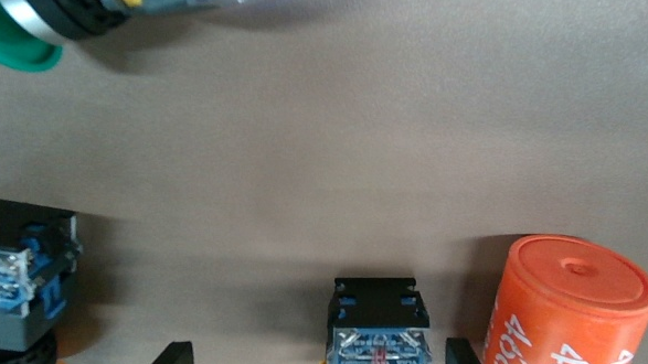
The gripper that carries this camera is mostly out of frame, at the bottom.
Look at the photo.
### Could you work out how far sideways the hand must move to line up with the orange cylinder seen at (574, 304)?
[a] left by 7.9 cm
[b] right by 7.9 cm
b

